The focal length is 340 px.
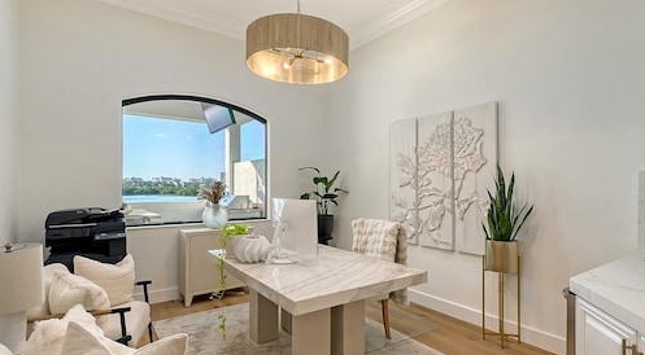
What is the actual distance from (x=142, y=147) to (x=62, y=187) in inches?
35.9

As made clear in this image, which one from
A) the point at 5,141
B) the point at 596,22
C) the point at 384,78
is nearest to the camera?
the point at 596,22

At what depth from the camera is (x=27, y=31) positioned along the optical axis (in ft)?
11.5

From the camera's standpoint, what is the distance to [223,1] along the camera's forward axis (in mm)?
3960

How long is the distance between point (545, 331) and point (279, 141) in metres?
3.73

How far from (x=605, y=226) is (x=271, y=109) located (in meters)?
3.93

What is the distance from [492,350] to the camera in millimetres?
2565

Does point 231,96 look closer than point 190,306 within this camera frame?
No

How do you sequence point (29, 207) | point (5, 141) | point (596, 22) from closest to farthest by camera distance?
point (596, 22) < point (5, 141) < point (29, 207)

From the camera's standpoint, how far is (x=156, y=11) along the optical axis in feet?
13.3

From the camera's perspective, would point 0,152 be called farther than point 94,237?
No

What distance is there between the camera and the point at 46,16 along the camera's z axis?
3.58m

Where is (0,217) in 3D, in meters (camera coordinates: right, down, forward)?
(-2.29, 0.29, 2.65)

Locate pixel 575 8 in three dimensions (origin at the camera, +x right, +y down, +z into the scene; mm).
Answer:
(1914, -1276, 2454)

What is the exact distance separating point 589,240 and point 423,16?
2757 mm

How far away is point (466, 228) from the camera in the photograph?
3.14 m

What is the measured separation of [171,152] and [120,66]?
1.08m

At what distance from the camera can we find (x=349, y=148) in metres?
4.79

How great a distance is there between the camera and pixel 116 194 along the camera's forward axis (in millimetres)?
3873

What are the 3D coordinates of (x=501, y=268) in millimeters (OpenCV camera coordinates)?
(1418, 721, 2564)

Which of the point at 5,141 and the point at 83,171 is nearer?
the point at 5,141

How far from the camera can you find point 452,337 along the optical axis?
282 cm

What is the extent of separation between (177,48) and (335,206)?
284cm
